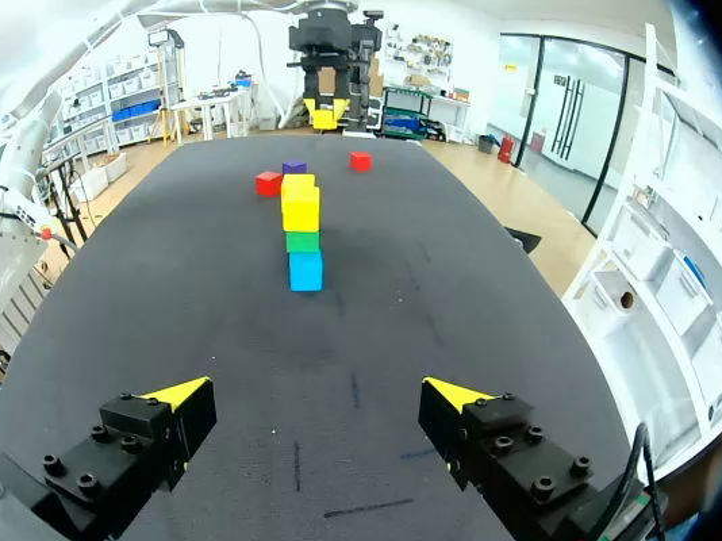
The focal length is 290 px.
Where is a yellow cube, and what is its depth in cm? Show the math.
Location: (302, 198)
Endpoints: (283, 208), (319, 208)
Span in the image = 319 - 283 = 36 px
Real span: about 3.1 cm
Depth = focal length * real span / span in the image = 290 * 3.1 / 36 = 25.0 cm
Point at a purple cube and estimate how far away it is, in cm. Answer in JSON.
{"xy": [290, 167], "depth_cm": 45.0}
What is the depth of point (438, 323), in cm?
25.2
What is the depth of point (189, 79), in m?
3.073
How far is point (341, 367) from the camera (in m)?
0.216
